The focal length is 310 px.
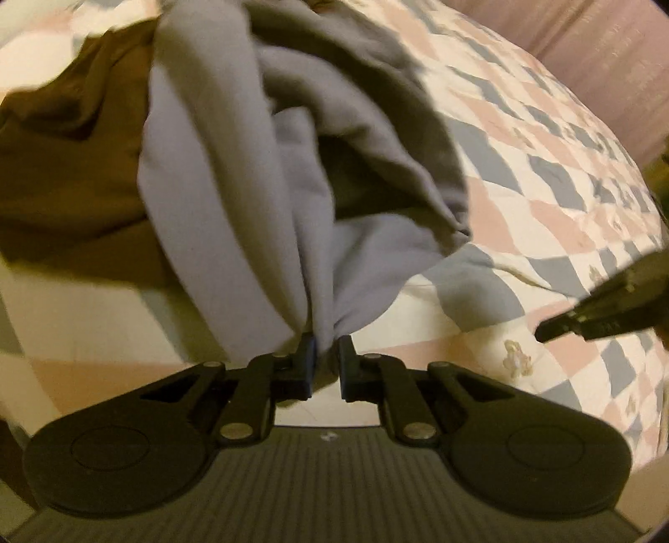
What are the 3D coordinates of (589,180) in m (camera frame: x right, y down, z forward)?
(0.691, -0.230, 0.598)

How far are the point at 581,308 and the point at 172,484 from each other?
1.186 ft

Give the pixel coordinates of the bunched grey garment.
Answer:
(267, 167)

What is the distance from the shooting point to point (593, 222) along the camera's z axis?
0.529 metres

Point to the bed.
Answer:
[543, 175]

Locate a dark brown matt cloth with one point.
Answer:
(70, 167)

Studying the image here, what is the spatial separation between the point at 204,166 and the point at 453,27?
3.058ft

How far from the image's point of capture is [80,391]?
16.8 centimetres

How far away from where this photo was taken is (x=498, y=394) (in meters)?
0.073

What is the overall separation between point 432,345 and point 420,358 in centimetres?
1.9

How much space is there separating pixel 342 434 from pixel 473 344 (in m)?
0.314

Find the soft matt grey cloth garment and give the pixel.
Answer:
(233, 175)

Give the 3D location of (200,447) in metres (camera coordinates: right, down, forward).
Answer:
(-0.026, 0.037, 0.052)

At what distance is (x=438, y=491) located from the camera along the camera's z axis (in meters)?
0.042

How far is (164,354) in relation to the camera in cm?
21.4

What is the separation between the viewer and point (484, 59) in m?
0.642

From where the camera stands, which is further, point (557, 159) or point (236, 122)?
point (557, 159)

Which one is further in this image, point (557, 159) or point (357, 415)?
point (557, 159)

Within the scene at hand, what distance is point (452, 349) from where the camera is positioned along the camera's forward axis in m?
0.313

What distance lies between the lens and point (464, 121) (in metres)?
0.471

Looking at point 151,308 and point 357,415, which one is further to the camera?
point 357,415
